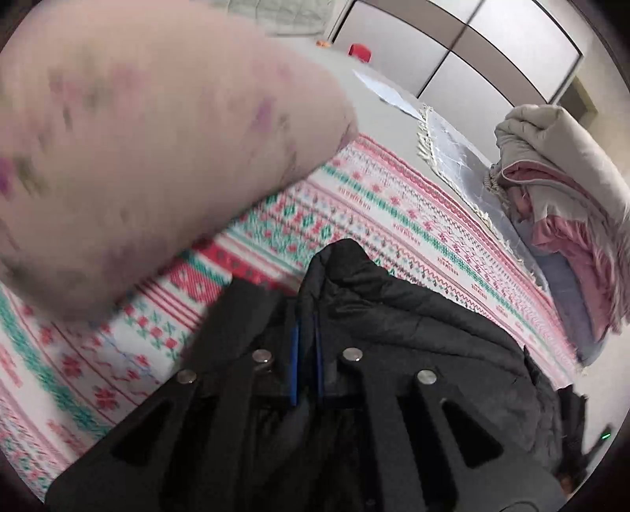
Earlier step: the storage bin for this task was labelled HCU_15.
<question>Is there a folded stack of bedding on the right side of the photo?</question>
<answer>Yes, there is a folded stack of bedding on the right.</answer>
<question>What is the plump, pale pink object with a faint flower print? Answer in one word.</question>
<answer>Pillow</answer>
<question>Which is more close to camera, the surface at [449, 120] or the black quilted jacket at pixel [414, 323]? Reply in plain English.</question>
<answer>Closer: the black quilted jacket at pixel [414, 323]</answer>
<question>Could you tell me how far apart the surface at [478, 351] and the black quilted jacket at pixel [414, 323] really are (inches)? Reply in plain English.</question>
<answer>Roughly 3.3 inches.</answer>
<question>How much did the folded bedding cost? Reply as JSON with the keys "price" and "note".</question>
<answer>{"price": null, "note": "The photo does not show what the bedding cost."}</answer>
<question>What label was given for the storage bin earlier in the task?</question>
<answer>HCU_15</answer>
